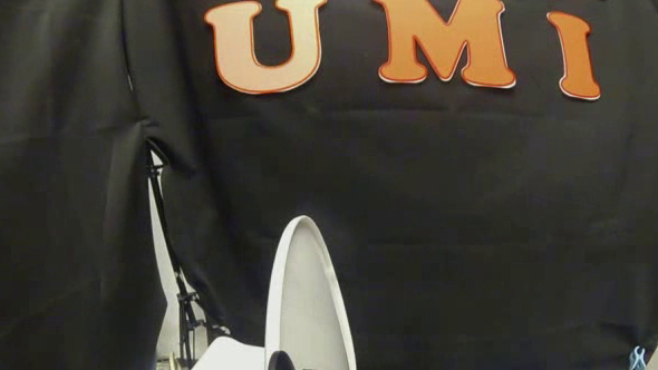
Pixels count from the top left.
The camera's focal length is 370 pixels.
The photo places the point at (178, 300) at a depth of 114cm.
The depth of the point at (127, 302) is 88cm.
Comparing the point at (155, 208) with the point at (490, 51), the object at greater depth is the point at (155, 208).
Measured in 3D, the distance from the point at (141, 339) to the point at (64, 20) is 110cm.
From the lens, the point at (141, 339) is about 92cm away.
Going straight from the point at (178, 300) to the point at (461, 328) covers 97cm.
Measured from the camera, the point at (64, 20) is 68cm away.
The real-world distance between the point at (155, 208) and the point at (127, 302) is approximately 37cm.
